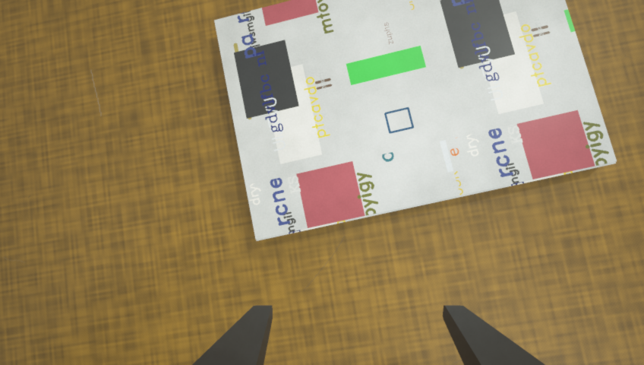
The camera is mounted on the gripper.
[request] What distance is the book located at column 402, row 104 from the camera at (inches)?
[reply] Close to 8.3 inches.
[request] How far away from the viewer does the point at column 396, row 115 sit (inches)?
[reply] It's 8.3 inches away.
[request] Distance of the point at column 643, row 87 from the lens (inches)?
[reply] Around 8.5 inches.
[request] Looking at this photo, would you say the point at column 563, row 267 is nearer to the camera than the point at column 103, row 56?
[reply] Yes
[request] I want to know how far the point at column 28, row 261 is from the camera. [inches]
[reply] 9.4 inches or so.
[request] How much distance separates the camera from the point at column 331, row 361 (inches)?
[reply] Roughly 8.4 inches.
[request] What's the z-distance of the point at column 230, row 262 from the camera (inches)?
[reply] Its depth is about 8.9 inches.
